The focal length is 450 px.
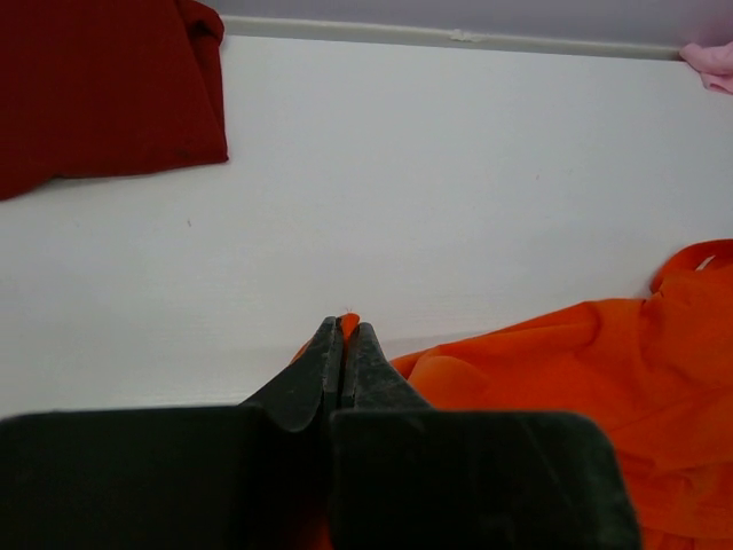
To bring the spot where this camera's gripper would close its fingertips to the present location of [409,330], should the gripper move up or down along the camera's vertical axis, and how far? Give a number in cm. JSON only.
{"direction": "down", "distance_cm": 2.7}

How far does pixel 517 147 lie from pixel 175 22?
1.229 ft

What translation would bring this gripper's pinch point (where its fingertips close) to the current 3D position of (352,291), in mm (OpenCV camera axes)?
(-10, -7, 254)

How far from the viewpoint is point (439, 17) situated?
1.794 ft

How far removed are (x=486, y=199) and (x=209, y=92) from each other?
0.30m

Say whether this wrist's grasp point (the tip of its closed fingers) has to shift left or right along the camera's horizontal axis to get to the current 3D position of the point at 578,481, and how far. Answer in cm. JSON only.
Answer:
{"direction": "right", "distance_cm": 2.1}

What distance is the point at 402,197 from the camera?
45.1 cm

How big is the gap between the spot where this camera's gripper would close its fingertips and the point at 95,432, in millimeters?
117

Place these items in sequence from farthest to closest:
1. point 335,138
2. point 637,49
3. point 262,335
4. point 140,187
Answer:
point 637,49 > point 335,138 > point 140,187 > point 262,335

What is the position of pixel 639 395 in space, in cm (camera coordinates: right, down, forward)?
(23.7, 10.0, 39.0)

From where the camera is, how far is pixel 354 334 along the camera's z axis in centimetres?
13.0

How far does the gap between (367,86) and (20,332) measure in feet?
1.33

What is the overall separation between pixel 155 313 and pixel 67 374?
0.08 m

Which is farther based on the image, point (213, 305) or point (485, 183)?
point (485, 183)

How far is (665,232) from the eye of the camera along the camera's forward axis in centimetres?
48.8

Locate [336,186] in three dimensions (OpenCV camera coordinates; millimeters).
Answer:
(-33, -94, 444)

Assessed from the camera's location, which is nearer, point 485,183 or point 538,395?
point 538,395

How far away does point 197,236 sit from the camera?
40.1 cm

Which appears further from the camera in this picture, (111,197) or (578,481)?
(111,197)

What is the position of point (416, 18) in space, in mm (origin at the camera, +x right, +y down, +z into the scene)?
(57, -322, 545)

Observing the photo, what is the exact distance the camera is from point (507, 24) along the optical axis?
0.56 meters

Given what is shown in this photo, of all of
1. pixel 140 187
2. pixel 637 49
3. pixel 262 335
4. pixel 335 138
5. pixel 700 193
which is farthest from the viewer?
pixel 637 49

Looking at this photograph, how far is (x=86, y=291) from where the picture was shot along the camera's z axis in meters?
0.37

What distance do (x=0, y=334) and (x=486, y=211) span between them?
438 millimetres

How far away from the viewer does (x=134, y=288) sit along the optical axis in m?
0.38

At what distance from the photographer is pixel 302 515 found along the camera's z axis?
6.4cm
